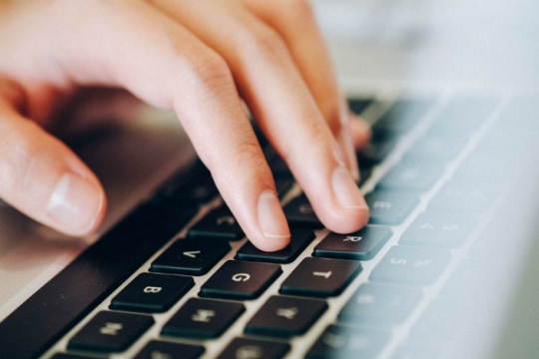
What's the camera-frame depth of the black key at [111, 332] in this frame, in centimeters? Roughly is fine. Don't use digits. twenty centimetres
